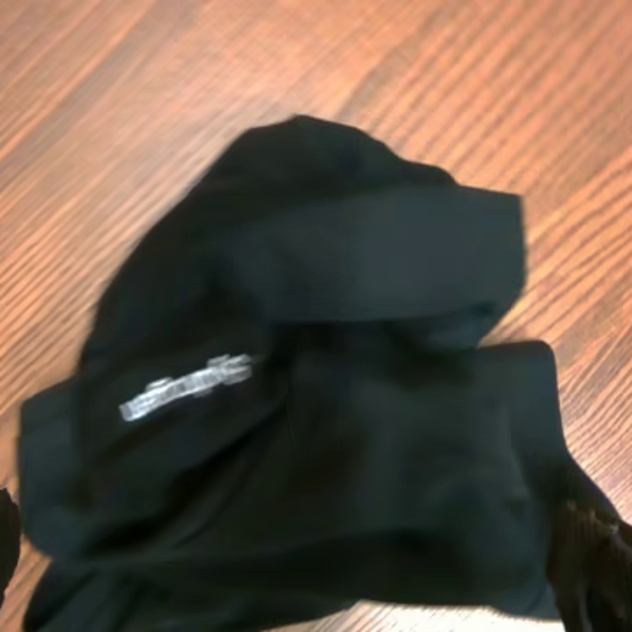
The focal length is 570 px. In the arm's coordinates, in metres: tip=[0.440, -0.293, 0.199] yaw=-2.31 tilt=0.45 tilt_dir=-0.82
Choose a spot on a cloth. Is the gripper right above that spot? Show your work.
Cloth: at (295, 459)
Spot straight below the gripper: (272, 406)
Offset right in the image ≈ 0.009 m
Offset up in the image ≈ -0.020 m
Image right, in the arm's axes = (cos(yaw), sin(yaw)) = (cos(-2.31), sin(-2.31)) = (-0.674, -0.739)
Image up, in the arm's axes = (-sin(yaw), cos(yaw)) = (0.739, -0.674)
Move = offset right * image right + offset up * image up = 0.009 * (-0.674, -0.739) + (-0.020) * (0.739, -0.674) = (-0.021, 0.007) m
Target = tip + move = (0.440, -0.293) + (-0.021, 0.007) = (0.419, -0.286) m
Length of the move = sqrt((-0.021)^2 + 0.007^2) = 0.022 m
Lined up (within 0.02 m)? 0.022 >= 0.02, so no
